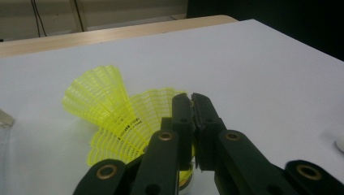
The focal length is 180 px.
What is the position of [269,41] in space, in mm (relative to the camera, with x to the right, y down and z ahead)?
(211, -121, 381)

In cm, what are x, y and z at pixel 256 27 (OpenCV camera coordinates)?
(21.0, -17.3, 43.4)

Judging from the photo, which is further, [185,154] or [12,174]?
[12,174]

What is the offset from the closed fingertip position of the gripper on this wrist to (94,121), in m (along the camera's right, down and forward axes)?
(-0.081, 0.015, 0.049)

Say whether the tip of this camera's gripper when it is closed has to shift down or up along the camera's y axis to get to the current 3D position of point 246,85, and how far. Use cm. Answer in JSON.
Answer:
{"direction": "up", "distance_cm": 2.5}

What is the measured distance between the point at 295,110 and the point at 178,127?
0.739ft

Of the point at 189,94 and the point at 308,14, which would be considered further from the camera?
the point at 308,14

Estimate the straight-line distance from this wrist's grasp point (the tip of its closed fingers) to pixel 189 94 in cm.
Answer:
12.3

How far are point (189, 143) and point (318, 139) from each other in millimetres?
204

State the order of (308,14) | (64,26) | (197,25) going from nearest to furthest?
(197,25) < (308,14) < (64,26)

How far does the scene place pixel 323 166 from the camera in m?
0.176

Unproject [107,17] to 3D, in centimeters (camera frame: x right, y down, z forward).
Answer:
(-48.7, -60.4, 132.1)

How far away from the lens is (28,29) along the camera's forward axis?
111.5cm

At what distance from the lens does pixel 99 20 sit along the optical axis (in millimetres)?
1302

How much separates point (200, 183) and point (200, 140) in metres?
0.097

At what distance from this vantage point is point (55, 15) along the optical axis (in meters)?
1.143

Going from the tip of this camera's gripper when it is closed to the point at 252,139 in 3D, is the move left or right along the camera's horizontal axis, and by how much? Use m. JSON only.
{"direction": "right", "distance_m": 0.078}

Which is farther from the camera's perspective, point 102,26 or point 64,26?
point 102,26

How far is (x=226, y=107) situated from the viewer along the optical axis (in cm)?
22.3

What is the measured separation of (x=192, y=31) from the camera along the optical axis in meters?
0.383

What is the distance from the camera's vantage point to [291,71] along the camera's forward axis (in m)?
0.304

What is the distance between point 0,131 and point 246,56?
1.177 feet

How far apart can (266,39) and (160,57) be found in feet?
0.835

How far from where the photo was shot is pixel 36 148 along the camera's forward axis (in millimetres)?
162

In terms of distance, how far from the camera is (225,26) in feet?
1.382

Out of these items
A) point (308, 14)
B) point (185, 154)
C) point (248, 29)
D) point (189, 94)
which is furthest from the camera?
point (308, 14)

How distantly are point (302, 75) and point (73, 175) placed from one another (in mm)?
352
